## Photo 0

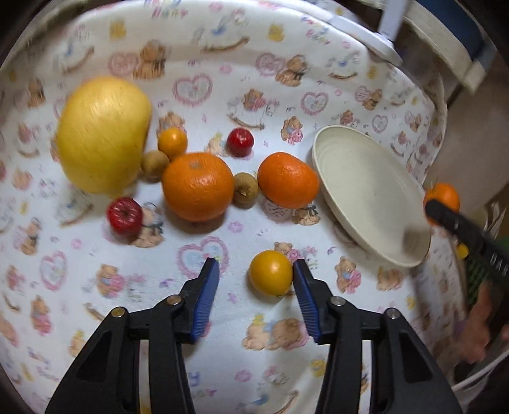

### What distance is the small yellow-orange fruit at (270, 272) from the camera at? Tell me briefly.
Looks like 10.7cm.

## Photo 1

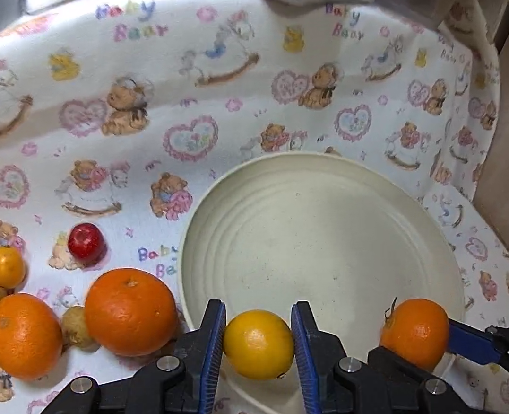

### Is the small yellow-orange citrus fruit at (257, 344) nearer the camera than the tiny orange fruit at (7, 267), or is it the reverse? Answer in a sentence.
The small yellow-orange citrus fruit is closer.

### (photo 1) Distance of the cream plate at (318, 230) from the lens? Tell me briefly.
Roughly 20.6cm.

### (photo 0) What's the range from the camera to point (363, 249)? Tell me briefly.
16.7cm from the camera.

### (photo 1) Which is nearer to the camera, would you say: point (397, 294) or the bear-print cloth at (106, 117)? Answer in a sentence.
The bear-print cloth at (106, 117) is nearer the lens.

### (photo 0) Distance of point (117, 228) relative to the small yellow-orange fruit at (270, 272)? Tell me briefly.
Best guess: 10.3cm.

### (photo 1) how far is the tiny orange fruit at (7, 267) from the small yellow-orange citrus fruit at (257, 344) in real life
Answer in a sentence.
My estimate is 17.1cm.

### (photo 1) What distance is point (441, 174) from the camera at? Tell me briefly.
30.6cm from the camera.

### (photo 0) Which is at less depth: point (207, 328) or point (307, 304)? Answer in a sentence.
The nearer one is point (307, 304).

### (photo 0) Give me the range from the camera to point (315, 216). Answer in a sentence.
That's 17.1cm.

